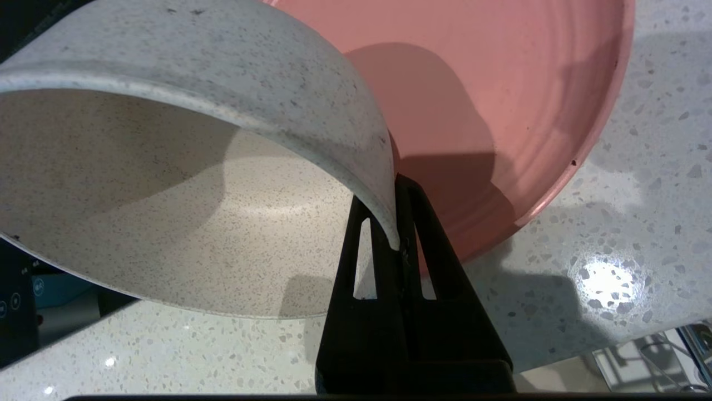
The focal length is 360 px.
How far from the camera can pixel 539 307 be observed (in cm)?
15.3

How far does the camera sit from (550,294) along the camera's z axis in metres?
0.15

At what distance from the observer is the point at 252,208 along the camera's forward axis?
0.19 meters

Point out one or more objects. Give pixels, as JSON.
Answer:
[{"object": "speckled white bowl", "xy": [183, 167]}, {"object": "speckled countertop", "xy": [639, 184]}, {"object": "pink plate", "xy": [500, 100]}]
